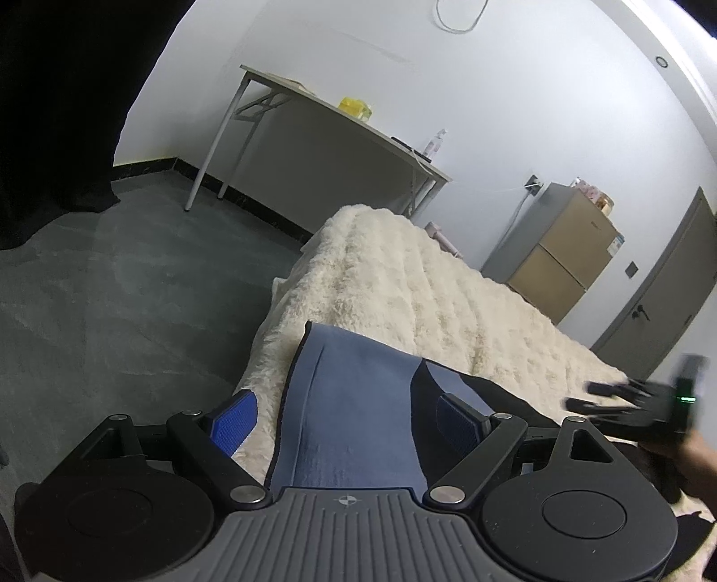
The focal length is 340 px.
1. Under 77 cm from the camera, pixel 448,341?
yes
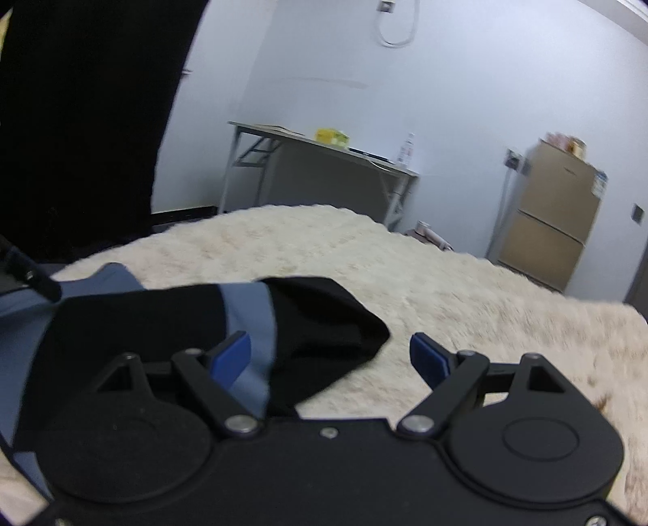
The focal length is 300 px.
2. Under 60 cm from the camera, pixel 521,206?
no
